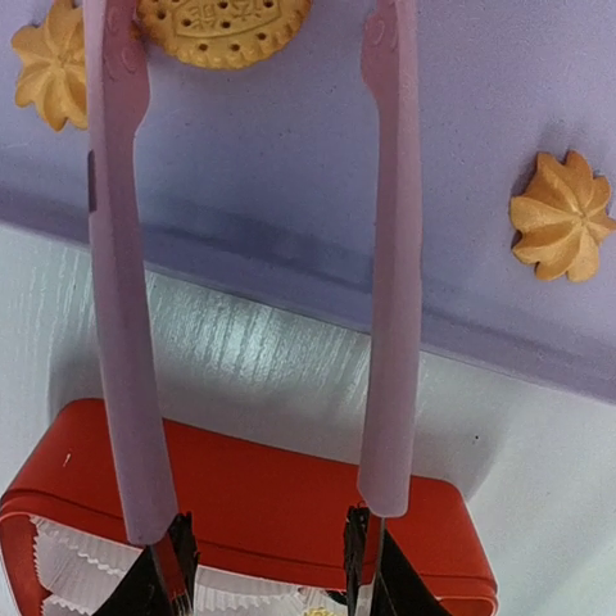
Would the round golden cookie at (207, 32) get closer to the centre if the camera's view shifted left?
Yes
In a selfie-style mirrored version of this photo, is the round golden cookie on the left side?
No
